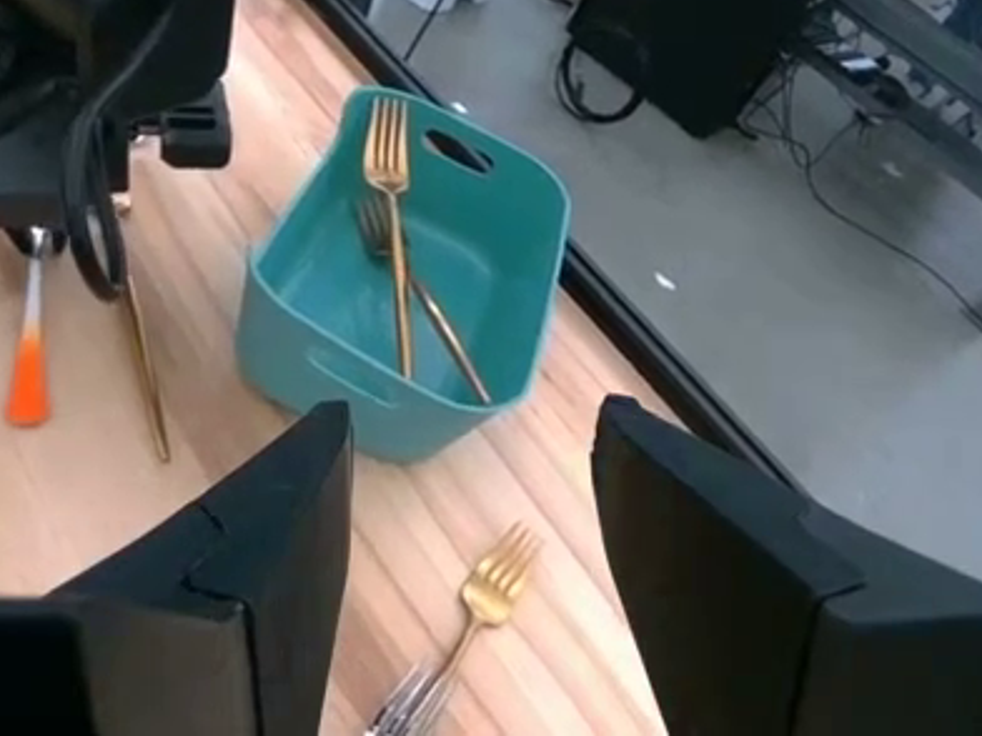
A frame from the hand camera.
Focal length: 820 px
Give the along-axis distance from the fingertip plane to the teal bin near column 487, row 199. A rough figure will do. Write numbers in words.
Four hundred five millimetres.
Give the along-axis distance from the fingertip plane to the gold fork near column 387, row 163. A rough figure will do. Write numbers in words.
Three hundred ninety millimetres.
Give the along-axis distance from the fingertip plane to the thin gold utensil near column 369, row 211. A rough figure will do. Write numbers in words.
Three hundred eighty-four millimetres.
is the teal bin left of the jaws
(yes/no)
No.
